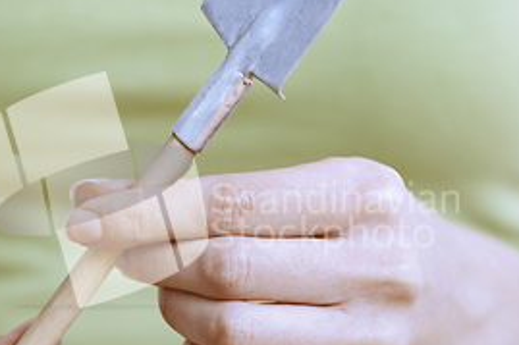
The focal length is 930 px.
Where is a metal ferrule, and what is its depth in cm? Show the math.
Location: (213, 103)
Edges: (184, 143), (244, 56)
Span in the image = sqrt((244 - 184)^2 + (143 - 56)^2) = 106 px
Real span ≈ 2.6 cm
Distance from the camera = focal length * real span / span in the image = 930 * 2.6 / 106 = 22.8 cm
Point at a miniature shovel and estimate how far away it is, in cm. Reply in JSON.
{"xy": [257, 49], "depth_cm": 23.6}
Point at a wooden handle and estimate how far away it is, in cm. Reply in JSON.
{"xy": [93, 266], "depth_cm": 23.1}
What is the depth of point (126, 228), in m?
0.223
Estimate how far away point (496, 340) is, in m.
0.294
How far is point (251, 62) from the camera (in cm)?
23.5
